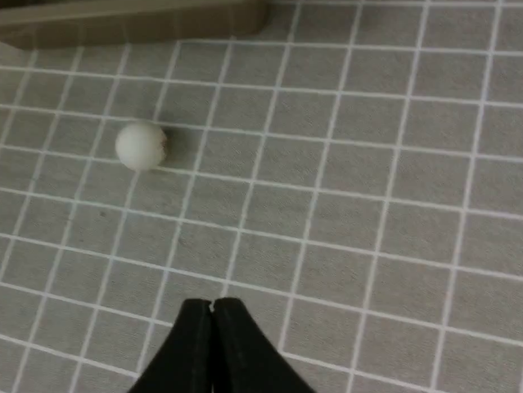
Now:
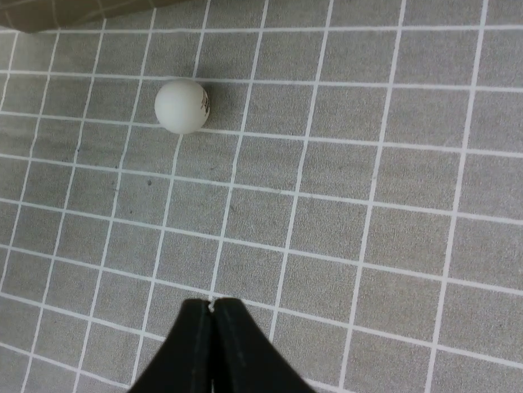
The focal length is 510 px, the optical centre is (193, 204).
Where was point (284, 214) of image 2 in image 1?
[228, 248]
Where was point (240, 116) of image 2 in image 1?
[195, 158]
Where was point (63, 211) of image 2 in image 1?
[12, 237]
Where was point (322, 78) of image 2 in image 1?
[268, 129]
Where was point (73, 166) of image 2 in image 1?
[28, 195]
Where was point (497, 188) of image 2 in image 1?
[415, 234]
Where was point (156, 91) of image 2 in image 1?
[118, 130]
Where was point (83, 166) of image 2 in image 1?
[38, 196]
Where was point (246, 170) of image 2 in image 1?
[196, 207]
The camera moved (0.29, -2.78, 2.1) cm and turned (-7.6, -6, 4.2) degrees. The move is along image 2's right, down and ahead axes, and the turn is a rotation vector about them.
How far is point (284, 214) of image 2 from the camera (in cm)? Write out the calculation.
In image 1: (228, 248)
Lens distortion: small
Without the rotation = (228, 248) rotated by (7.6, 6, -4.2) degrees = (283, 176)
Shift in y = 176 - 214 = -38 px
Pixels from centre = 176 - 204 = -28 px
Depth = (focal length * move down - pixels from centre * move ahead) / shift = (510 * (-2.78) - (-28) * 2.1) / (-38) = (-1417.8 - (-58.8)) / (-38) = -1359 / (-38) = 35.8 cm
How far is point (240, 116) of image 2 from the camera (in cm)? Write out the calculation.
In image 1: (195, 158)
Lens distortion: small
Without the rotation = (195, 158) rotated by (7.6, 6, -4.2) degrees = (243, 86)
Shift in y = 86 - 116 = -30 px
Pixels from centre = 86 - 204 = -118 px
Depth = (focal length * move down - pixels from centre * move ahead) / shift = (510 * (-2.78) - (-118) * 2.1) / (-30) = (-1417.8 - (-247.8)) / (-30) = -1170 / (-30) = 39.0 cm
